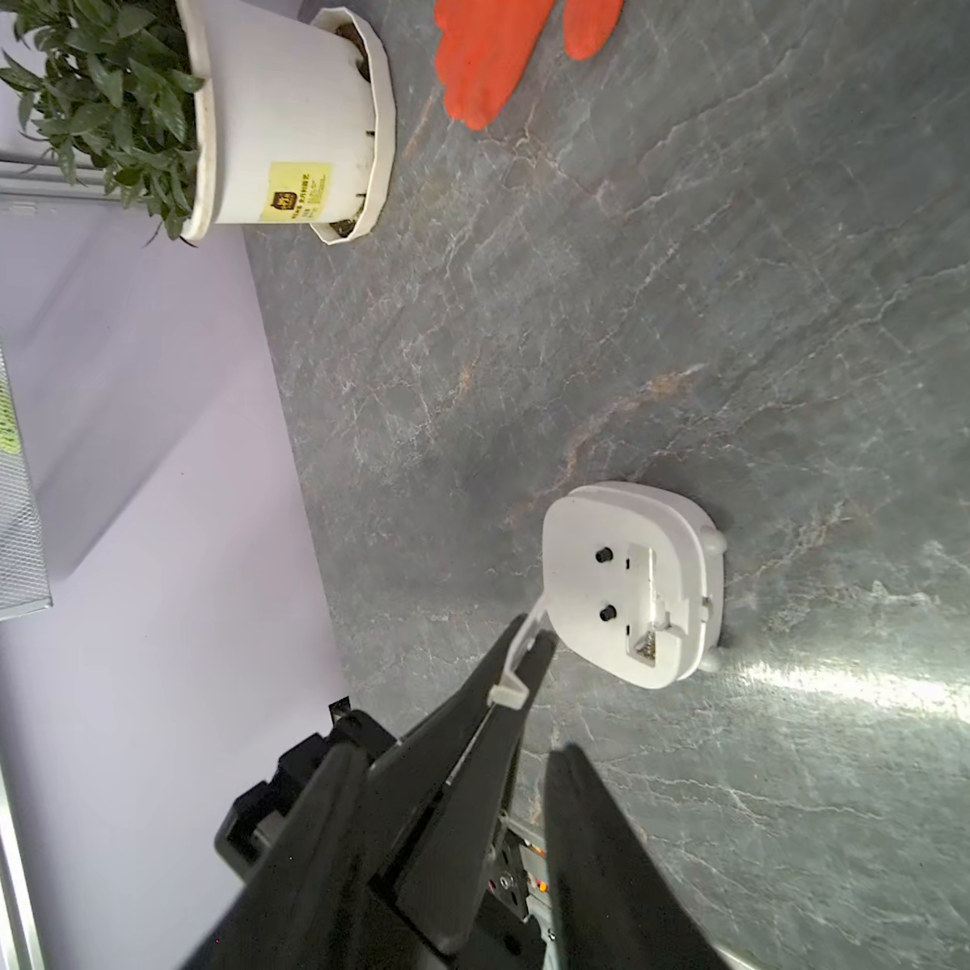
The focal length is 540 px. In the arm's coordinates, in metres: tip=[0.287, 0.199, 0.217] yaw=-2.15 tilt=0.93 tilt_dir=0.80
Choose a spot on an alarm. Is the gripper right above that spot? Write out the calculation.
Alarm: at (632, 580)
Spot straight below the gripper: (873, 507)
Offset right in the image ≈ -0.078 m
Offset up in the image ≈ -0.052 m
Image right, in the arm's axes = (cos(yaw), sin(yaw)) = (cos(-2.15), sin(-2.15)) = (-0.547, -0.837)
Image up, in the arm's axes = (-sin(yaw), cos(yaw)) = (0.837, -0.547)
Move = offset right · image right + offset up · image up = -0.078 · (-0.547, -0.837) + (-0.052) · (0.837, -0.547) = (-0.001, 0.094) m
New position = tip + move = (0.287, 0.199) + (-0.001, 0.094) = (0.286, 0.293) m
Distance to move = √((-0.001)² + 0.094²) = 0.094 m
Lined up (within 0.02 m)? 0.094 ≥ 0.02, so no
